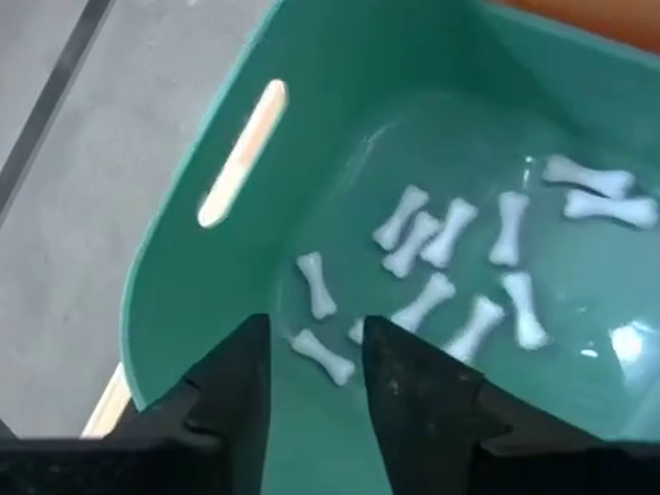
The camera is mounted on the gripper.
How far back from the lens is the spot at (342,425)? Answer in a sentence.
The distance from the camera to the spot at (342,425) is 16.8 cm.
At what distance from the camera does the spot at (404,372) appear? Answer in a sentence.
The distance between the lens and the spot at (404,372) is 8.2 cm.
Which is farther out, the spot at (466,110) or the spot at (246,81)? Answer in a sentence.
Between the spot at (466,110) and the spot at (246,81), the more distant from the lens is the spot at (466,110).
depth of the spot at (408,268)
Answer in a sentence.
The spot at (408,268) is at a depth of 18.2 cm.
Could you estimate how far the spot at (541,373) is from the camera? Answer in a sentence.
The spot at (541,373) has a depth from the camera of 17.1 cm.
